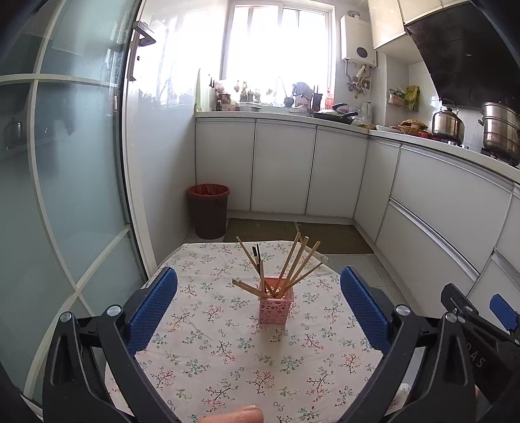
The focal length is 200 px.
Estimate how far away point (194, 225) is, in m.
1.254
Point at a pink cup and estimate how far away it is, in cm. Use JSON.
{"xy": [276, 304], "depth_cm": 40.7}
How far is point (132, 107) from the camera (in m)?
0.385
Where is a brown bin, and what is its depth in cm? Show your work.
Position in the image: (208, 211)
Opposite edges: (188, 211), (227, 211)
Size in pixels = 227 - 188 = 39 px
Actual size ≈ 24.8 cm
Distance from the camera = focal length · actual size / size in pixels = 200 · 24.8 / 39 = 127.2 cm
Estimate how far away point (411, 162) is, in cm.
77.6
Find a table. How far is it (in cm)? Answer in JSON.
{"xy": [227, 351], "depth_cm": 35.9}
